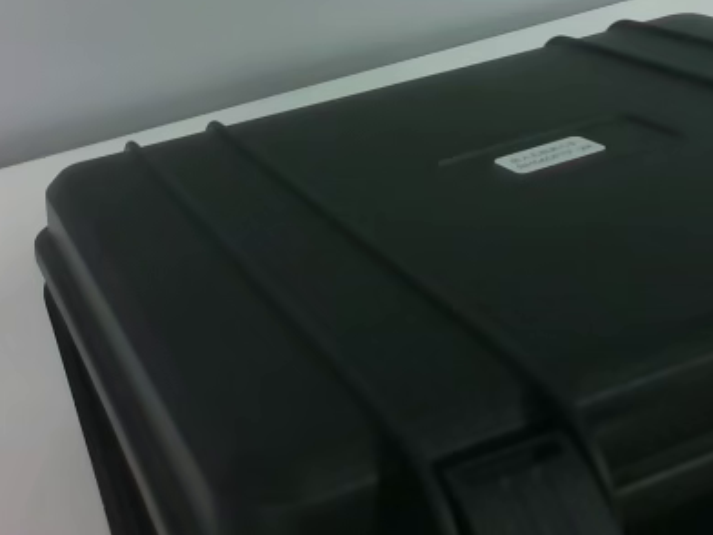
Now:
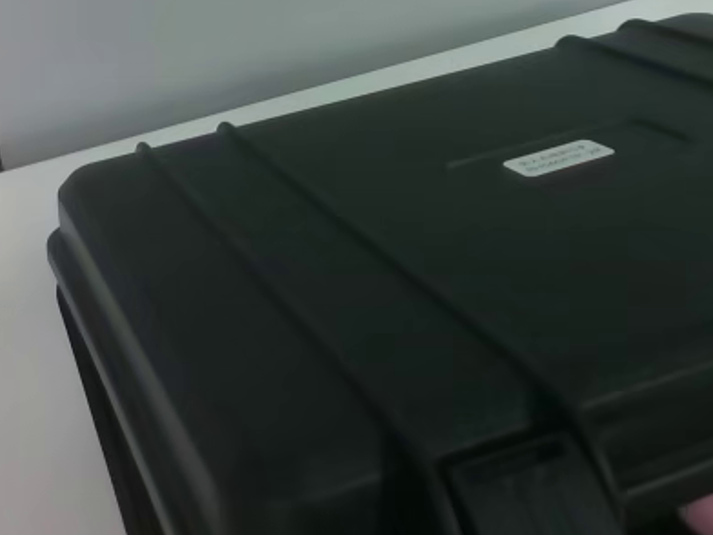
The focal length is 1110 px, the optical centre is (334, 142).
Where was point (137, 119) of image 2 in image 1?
[127, 117]
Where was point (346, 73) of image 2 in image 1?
[337, 73]
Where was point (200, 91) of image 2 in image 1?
[190, 91]
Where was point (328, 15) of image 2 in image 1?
[318, 15]
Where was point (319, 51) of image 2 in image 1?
[309, 51]
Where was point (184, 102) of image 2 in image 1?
[174, 102]
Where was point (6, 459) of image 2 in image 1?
out of view
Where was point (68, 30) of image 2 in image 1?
[56, 28]
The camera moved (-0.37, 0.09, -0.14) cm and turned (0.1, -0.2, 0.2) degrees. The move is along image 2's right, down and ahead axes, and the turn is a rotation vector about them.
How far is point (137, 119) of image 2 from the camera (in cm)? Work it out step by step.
Same point in image 1: (127, 117)
Lens distortion: small
Without the rotation = (127, 117) rotated by (-0.1, 0.2, -0.2) degrees = (131, 120)
Disparity in x = 131 - 137 = -6 px, too small to triangulate
Estimated depth ≈ 59.8 cm
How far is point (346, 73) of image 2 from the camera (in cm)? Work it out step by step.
Same point in image 1: (337, 73)
Lens distortion: small
Without the rotation = (337, 73) rotated by (-0.1, 0.2, -0.2) degrees = (341, 75)
Disparity in x = 341 - 346 = -5 px, too small to triangulate
Estimated depth ≈ 64.7 cm
